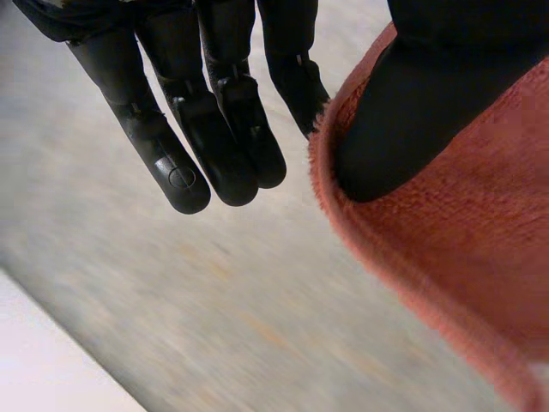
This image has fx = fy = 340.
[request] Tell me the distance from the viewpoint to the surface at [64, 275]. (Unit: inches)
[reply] 27.0 inches, roughly.
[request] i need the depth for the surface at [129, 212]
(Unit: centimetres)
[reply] I'd estimate 67.8 centimetres.
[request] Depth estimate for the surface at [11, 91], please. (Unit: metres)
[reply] That's 0.878 metres.
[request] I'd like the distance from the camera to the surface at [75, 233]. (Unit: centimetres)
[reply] Roughly 70.5 centimetres from the viewpoint.
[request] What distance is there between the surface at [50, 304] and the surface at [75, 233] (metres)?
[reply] 0.150 metres or so.
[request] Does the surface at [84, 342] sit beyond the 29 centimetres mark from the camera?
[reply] yep
